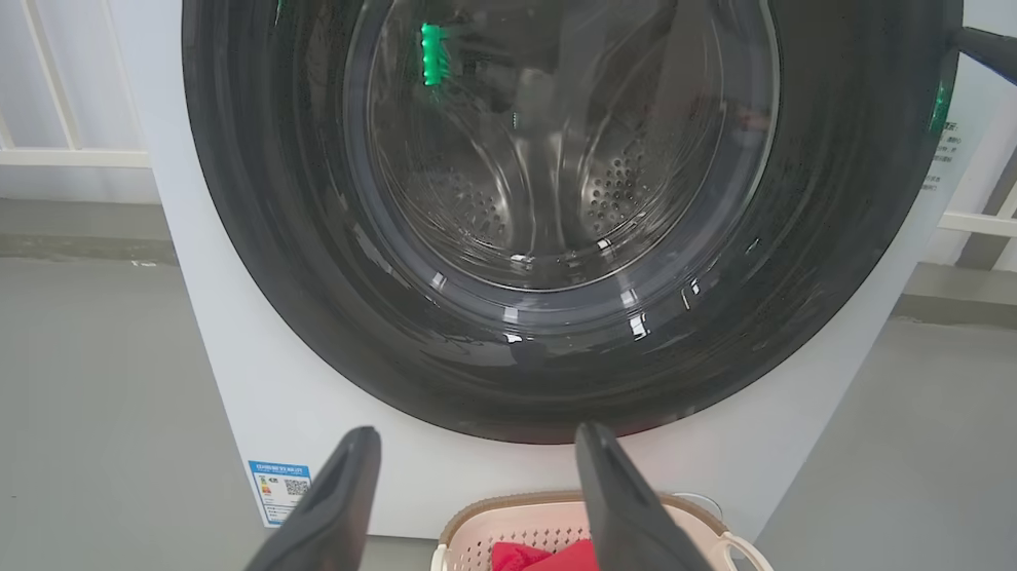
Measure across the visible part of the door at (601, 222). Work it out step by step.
True size ≈ 45.1 cm
Endpoints: (222, 222), (902, 222)
Size in pixels = 902 - 222 = 680 px
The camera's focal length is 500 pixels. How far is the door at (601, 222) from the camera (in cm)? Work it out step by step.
Depth = focal length · true size / size in pixels = 500 · 45.1 / 680 = 33.2 cm
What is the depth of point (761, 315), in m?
0.364
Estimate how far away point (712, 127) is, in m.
0.336
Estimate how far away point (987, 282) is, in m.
1.231
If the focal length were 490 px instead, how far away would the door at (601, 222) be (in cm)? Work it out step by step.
Depth = focal length · true size / size in pixels = 490 · 45.1 / 680 = 32.5 cm
